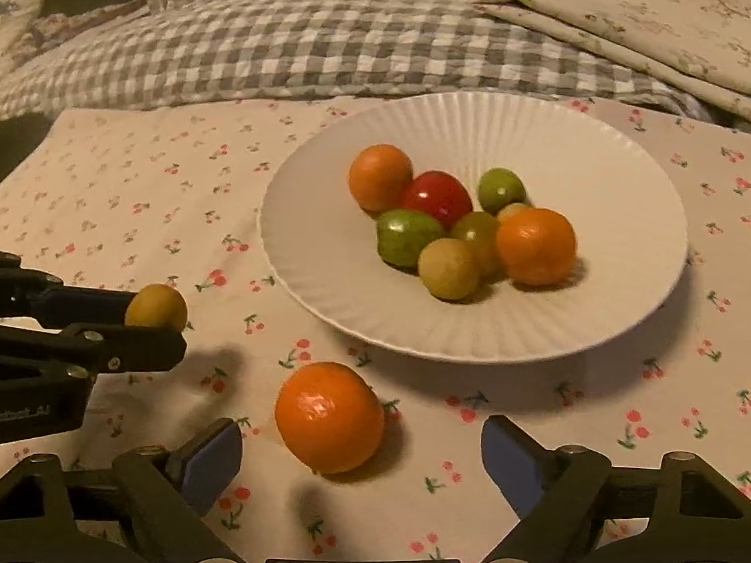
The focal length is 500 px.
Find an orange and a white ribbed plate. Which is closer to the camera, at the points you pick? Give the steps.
Orange: at (328, 415), depth ≈ 16.8 cm
White ribbed plate: at (580, 167), depth ≈ 26.0 cm
Depths: 16.8 < 26.0
Closer: orange
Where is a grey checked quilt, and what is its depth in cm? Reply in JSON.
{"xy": [361, 26], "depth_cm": 40.6}
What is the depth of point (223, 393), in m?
0.22
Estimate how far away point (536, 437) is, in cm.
18.3
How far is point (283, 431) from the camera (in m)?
0.17
